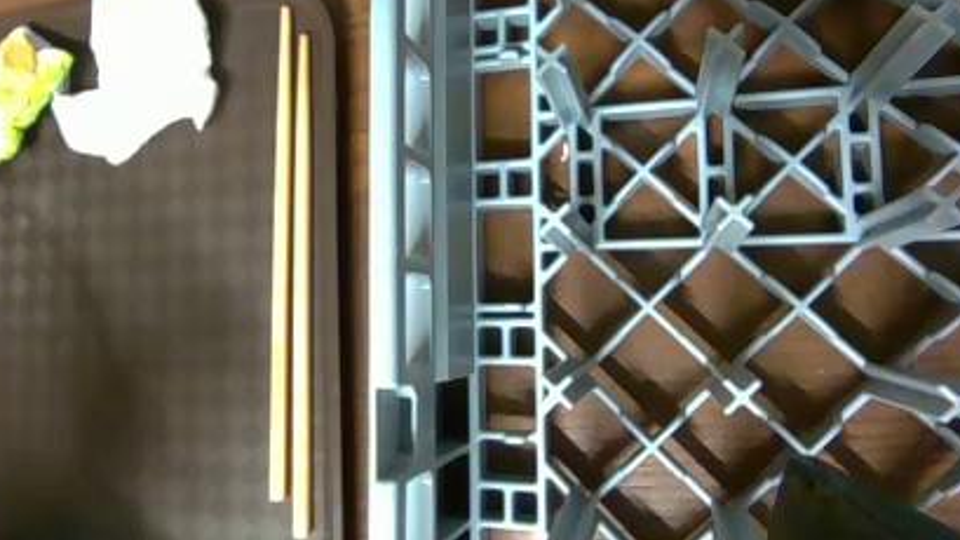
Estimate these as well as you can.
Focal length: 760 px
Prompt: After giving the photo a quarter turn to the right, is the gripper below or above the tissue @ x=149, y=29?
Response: Below.

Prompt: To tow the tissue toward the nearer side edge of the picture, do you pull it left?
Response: Yes.

